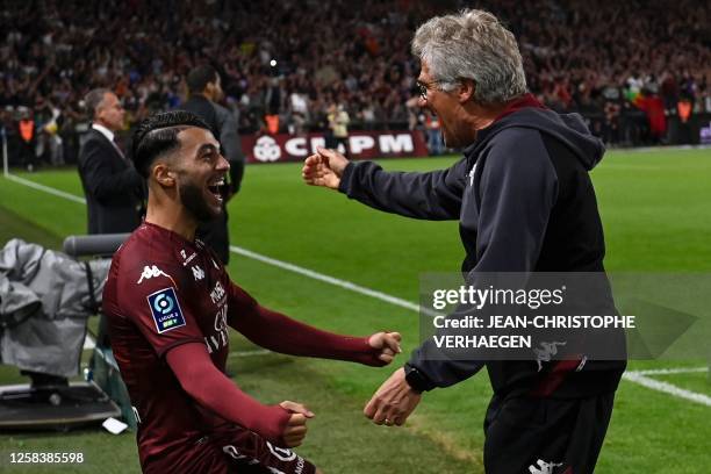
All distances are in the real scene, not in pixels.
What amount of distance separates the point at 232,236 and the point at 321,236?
164cm

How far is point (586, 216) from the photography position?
7.46 meters

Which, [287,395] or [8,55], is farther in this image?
[8,55]

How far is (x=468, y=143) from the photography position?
779 centimetres

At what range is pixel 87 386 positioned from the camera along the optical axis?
53.1 ft

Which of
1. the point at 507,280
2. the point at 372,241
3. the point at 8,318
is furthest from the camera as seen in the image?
the point at 372,241

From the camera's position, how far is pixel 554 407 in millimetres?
7605

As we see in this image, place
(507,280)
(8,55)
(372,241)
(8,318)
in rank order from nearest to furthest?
(507,280) → (8,318) → (372,241) → (8,55)

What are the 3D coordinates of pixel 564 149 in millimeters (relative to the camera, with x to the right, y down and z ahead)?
(641, -270, 7375)

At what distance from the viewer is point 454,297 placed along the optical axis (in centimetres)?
1848

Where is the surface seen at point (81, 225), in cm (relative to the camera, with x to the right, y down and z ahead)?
(-437, -18, 3834)

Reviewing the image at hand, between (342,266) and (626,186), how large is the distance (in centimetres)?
2356

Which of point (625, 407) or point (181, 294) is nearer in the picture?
point (181, 294)

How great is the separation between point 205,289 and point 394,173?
2.14 meters

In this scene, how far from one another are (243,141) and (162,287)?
66129 mm

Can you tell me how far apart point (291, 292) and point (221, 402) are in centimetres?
1842

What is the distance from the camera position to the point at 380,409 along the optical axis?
739 cm

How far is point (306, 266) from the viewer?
29.2 metres

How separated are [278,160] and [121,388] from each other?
59.1 metres

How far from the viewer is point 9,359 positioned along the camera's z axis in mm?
14781

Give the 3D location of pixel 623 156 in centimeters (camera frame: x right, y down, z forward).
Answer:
(834, -251, 7475)

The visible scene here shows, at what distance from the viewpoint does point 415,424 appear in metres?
15.0

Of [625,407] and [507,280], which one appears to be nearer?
[507,280]
